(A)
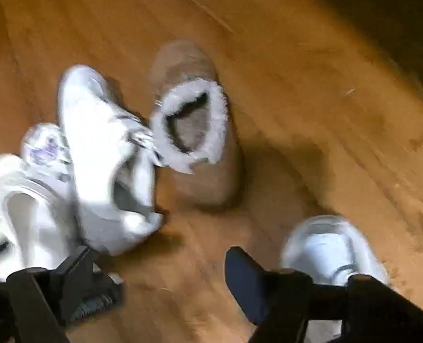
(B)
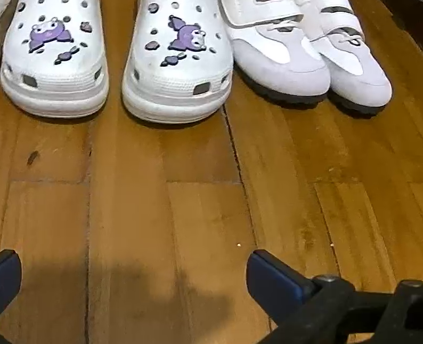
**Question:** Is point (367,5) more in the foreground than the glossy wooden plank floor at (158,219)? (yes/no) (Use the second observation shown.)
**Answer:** no

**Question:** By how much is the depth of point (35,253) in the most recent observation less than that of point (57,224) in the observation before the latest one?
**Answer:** 0.090 m

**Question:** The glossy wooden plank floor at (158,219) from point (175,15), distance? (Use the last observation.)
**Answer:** 0.198 m

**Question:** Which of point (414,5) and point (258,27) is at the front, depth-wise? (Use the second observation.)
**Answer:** point (258,27)

